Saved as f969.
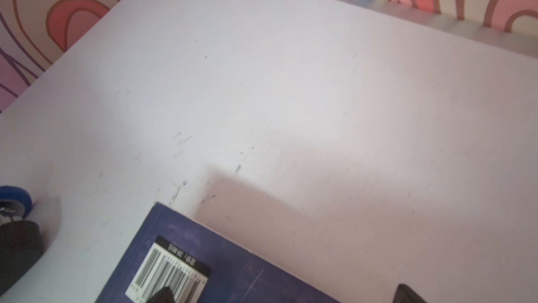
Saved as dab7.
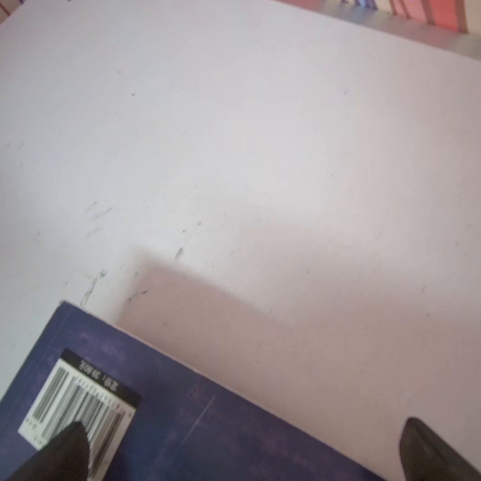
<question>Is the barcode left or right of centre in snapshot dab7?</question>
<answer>left</answer>
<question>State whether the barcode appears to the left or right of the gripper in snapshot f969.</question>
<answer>left</answer>
